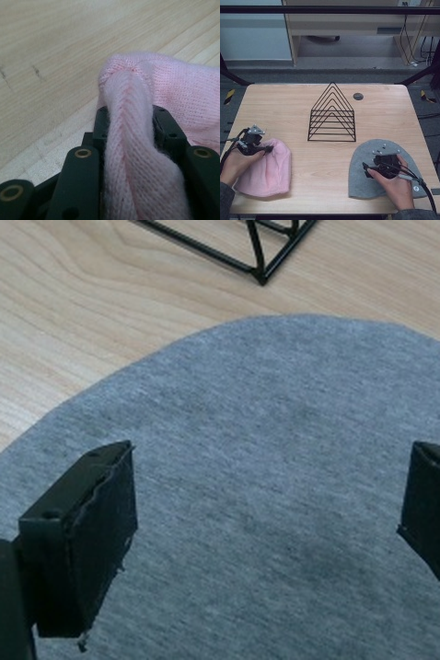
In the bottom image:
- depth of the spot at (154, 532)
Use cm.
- ~12.4 centimetres.
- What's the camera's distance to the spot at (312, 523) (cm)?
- ~12.6 centimetres.
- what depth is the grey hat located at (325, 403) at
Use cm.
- ~14.5 centimetres.
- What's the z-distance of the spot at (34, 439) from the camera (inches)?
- ~5.1 inches.
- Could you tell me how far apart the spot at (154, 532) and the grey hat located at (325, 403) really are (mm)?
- ~75 millimetres.
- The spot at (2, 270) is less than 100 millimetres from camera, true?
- Nope.
